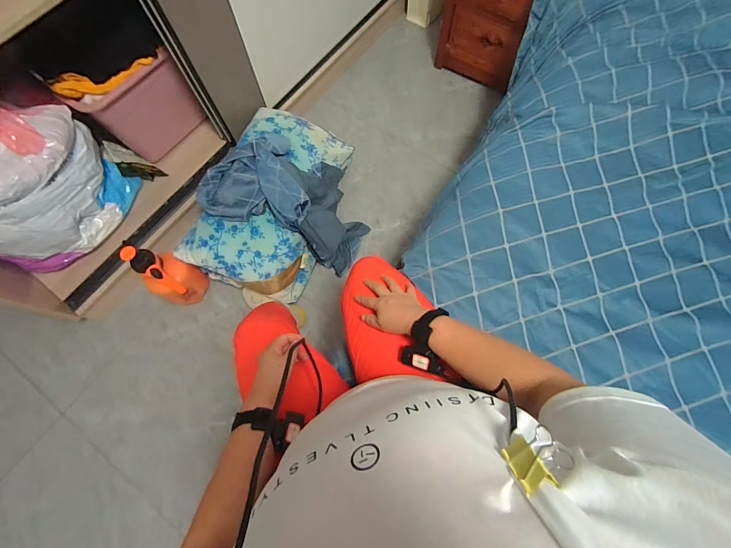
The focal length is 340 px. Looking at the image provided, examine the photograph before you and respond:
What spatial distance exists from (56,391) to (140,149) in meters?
0.921

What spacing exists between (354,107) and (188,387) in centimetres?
136.2

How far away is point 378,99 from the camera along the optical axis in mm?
1590

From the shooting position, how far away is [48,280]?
1.150 metres

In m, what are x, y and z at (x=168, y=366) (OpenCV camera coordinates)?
(-0.702, 0.331, 1.205)

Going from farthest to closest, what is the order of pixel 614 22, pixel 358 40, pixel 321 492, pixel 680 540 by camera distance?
pixel 358 40 > pixel 614 22 > pixel 321 492 > pixel 680 540

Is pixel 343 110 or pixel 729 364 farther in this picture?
pixel 343 110

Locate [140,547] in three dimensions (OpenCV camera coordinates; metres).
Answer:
(-0.722, 0.876, 1.080)

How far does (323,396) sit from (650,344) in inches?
25.19

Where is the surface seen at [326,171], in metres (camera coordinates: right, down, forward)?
(-0.142, -0.370, 1.221)

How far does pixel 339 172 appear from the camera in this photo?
4.190 ft

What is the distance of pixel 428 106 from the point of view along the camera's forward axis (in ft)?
5.169

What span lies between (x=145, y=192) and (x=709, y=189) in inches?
67.39

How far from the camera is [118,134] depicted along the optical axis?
3.779 feet

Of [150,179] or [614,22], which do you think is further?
[150,179]

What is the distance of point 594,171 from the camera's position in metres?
0.816

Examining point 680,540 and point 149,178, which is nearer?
point 680,540

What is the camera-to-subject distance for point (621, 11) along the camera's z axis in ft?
3.217

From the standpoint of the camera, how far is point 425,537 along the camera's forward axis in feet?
0.666

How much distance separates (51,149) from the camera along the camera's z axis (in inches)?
37.31

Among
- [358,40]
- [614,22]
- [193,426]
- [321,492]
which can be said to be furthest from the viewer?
[358,40]

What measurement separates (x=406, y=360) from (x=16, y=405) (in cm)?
145.7

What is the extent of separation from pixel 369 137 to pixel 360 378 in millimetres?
1199
